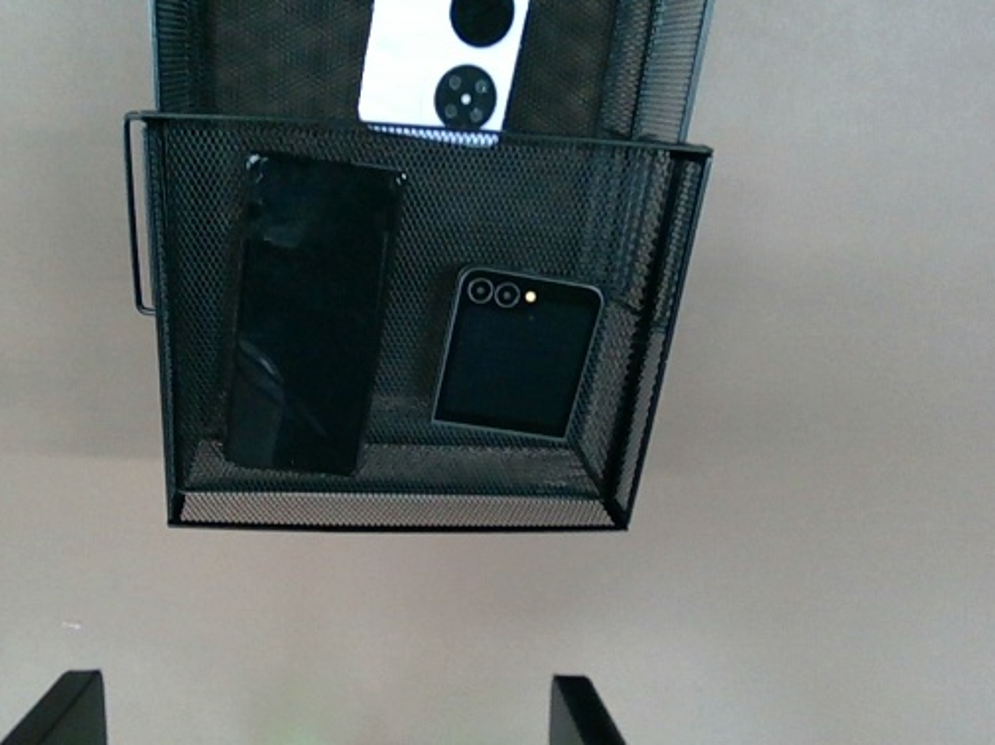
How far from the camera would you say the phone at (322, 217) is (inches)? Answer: 13.5 inches
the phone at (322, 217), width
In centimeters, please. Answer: 6.8 centimeters
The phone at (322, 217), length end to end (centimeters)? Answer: 15.3 centimeters
